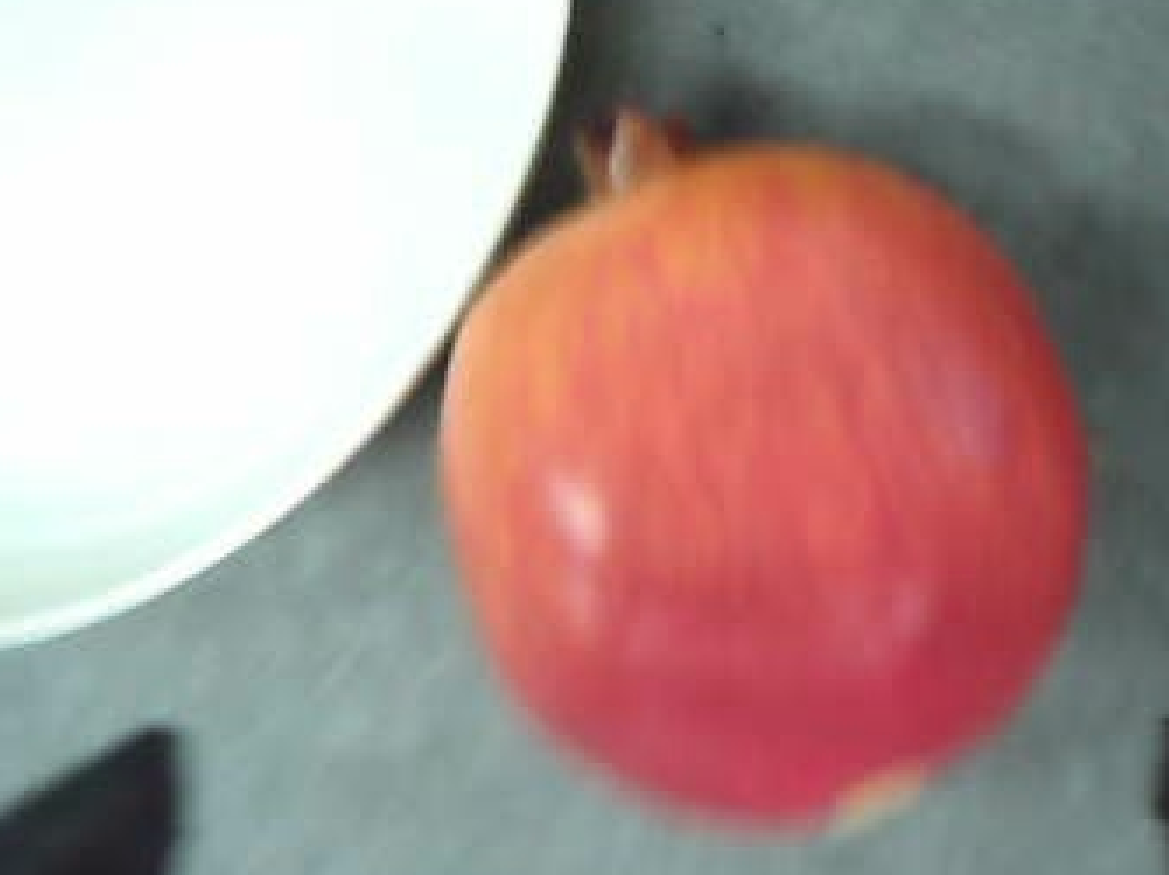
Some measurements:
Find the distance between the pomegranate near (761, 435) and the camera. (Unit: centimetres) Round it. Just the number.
16
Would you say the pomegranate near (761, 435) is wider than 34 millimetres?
yes
